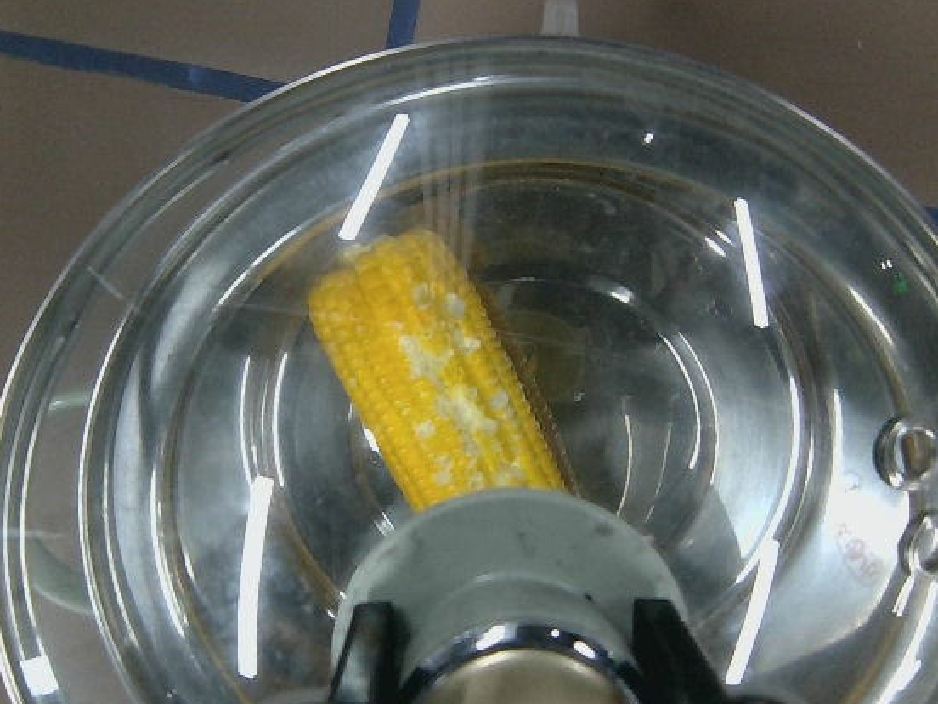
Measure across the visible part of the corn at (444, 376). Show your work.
Actual size ≈ 4.9 cm
Edge pixels: (362, 418), (504, 347)
Size in pixels = √((504 − 362)² + (418 − 347)²) = 159 px
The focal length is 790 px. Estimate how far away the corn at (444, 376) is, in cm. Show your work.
Depth = focal length × actual size / size in pixels = 790 × 4.9 / 159 = 24.3 cm
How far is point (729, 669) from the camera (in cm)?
25.6
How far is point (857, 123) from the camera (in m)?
0.291
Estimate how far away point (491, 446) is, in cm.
23.9
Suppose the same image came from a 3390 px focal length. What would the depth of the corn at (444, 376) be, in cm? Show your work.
Depth = focal length × actual size / size in pixels = 3390 × 4.9 / 159 = 104.5 cm
